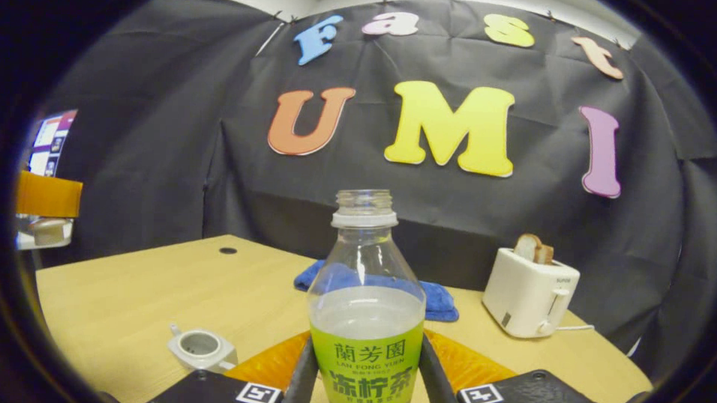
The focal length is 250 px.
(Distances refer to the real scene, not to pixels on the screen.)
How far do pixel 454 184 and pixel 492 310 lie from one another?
1.226ft

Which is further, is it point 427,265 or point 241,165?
point 241,165

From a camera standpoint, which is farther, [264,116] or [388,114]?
[264,116]

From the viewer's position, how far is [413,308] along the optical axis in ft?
0.34

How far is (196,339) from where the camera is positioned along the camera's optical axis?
0.17 meters

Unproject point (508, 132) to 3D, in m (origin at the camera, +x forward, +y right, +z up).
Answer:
(0.563, 0.411, 0.230)

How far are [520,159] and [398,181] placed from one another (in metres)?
0.36

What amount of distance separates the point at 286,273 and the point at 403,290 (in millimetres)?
542

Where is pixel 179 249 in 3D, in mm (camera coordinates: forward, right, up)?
(624, -592, -156)

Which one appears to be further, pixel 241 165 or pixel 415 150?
pixel 241 165

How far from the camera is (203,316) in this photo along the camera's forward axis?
0.30m

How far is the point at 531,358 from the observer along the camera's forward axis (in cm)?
23.8

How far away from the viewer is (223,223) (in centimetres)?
95.7

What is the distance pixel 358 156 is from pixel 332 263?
2.147 feet

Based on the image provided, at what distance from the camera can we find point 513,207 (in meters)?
0.54

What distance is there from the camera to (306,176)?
806 mm

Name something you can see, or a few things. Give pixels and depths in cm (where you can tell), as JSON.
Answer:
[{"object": "white toaster", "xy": [529, 291], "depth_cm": 32.0}, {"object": "teapot lid", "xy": [45, 232]}, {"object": "clear water bottle", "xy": [366, 339]}, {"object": "small white teapot", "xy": [201, 347], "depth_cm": 17.2}]

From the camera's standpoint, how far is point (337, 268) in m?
0.12
